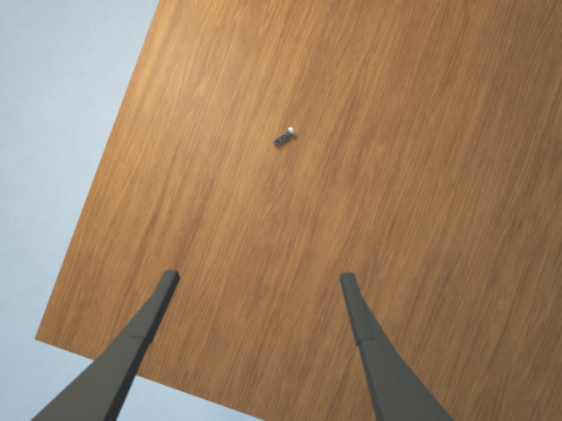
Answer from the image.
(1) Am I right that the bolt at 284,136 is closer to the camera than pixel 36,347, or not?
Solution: Yes.
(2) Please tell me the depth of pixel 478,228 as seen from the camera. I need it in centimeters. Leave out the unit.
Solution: 33.5
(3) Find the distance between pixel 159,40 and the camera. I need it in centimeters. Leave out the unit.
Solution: 33.0
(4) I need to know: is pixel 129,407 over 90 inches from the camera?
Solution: No.
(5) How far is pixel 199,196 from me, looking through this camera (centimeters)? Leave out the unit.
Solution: 33.0
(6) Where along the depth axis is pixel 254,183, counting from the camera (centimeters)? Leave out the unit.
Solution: 33.1
